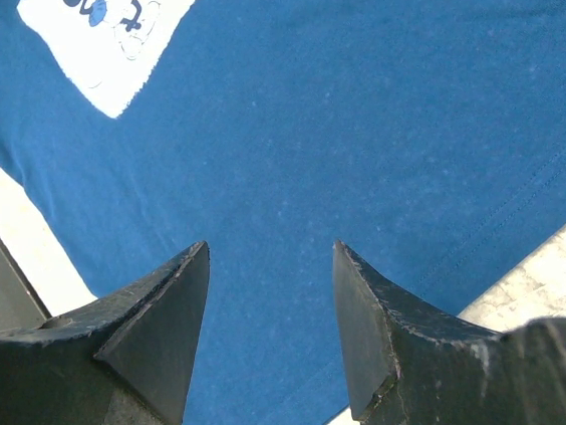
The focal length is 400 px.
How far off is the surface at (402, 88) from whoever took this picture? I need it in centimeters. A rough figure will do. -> 22 cm
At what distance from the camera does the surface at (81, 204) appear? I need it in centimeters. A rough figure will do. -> 33 cm
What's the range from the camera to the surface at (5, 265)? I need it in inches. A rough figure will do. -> 15 in
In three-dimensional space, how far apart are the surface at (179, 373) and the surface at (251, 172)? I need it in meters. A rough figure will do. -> 0.17 m
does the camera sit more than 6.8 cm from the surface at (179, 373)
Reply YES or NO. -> YES
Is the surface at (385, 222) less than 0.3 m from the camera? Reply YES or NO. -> YES
